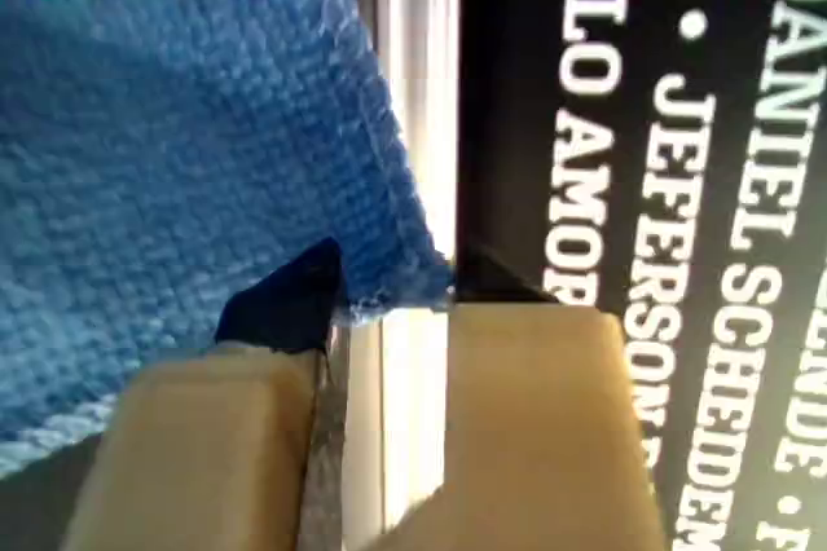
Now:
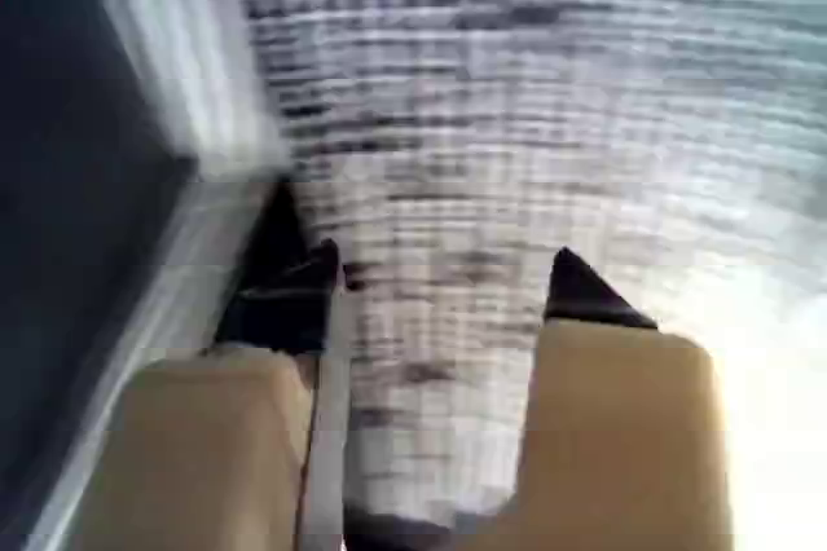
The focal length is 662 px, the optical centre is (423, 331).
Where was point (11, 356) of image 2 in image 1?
out of view
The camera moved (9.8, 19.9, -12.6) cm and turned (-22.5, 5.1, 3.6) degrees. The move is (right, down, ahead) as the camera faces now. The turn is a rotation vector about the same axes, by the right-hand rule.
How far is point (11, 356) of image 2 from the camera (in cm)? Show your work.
Same point in image 1: out of view, so can't triangulate
Depth by eye ≈ 32.4 cm
